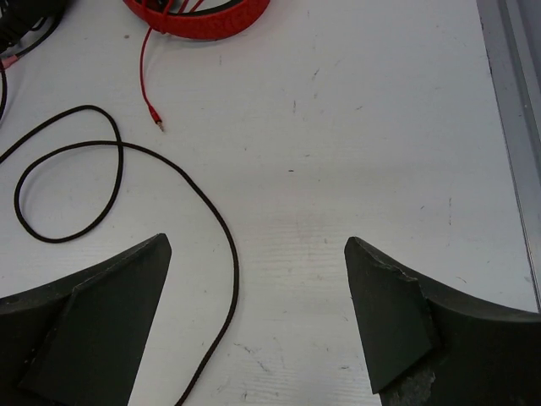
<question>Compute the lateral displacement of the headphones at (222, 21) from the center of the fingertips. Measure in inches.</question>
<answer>1.8 to the left</answer>
